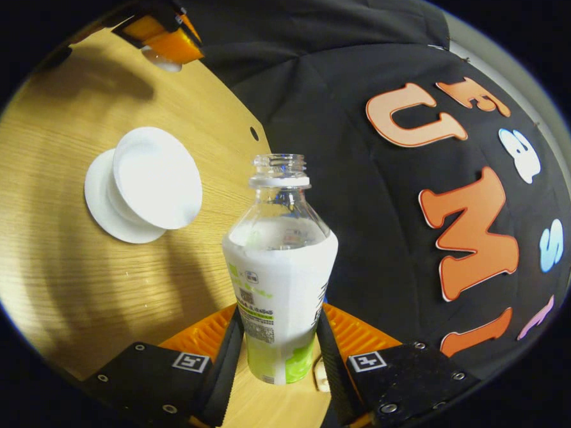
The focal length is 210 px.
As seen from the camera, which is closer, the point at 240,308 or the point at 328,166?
the point at 240,308

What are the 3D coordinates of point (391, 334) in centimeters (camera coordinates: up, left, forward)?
(-36.9, -29.3, 41.7)

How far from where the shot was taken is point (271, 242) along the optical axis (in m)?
0.087

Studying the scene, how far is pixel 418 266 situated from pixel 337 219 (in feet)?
0.847

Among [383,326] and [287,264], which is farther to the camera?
[383,326]

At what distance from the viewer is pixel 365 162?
20.01 inches

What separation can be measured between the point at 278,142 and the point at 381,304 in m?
0.620

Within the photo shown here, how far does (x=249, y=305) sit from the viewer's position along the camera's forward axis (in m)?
0.097

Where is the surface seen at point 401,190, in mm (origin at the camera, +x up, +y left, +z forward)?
(68, -295, 461)

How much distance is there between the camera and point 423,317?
0.388m

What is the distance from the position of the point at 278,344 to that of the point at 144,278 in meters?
0.121

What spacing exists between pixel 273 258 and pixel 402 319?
1.782 feet

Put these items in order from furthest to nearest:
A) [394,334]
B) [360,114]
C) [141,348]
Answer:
1. [360,114]
2. [394,334]
3. [141,348]

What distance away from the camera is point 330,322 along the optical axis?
0.110m

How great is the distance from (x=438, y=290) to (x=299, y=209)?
1.735 ft

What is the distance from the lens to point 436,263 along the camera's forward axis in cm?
39.9

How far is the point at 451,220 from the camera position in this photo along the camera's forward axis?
15.51 inches

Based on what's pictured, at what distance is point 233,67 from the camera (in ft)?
1.756

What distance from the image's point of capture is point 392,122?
0.487 metres

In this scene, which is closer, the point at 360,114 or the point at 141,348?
the point at 141,348

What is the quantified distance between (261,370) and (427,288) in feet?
1.565

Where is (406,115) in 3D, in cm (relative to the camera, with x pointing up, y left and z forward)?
(33.2, -36.2, 47.2)

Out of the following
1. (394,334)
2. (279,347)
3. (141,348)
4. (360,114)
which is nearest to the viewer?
(141,348)
